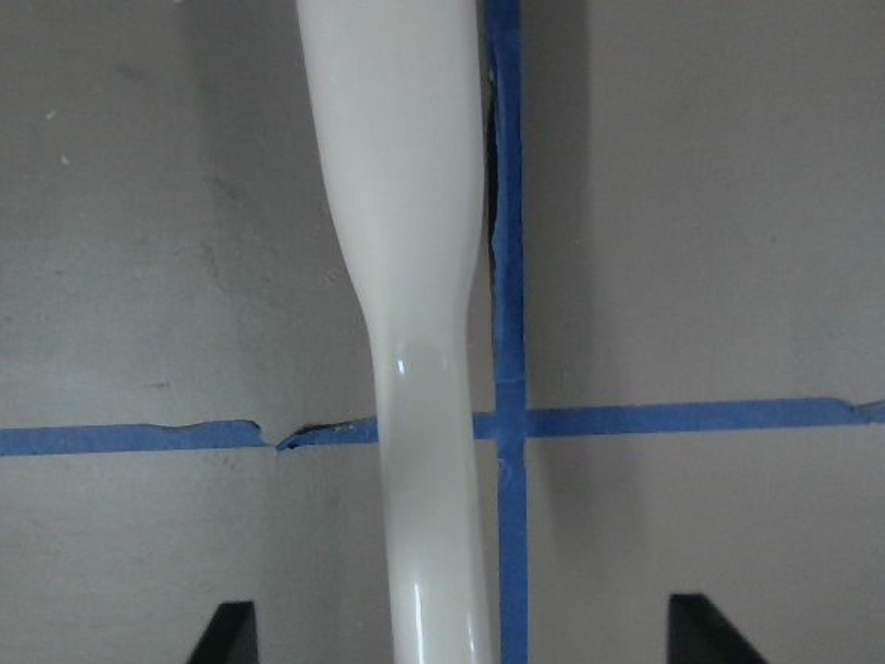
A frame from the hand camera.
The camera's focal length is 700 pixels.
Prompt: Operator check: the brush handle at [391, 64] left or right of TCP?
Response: left

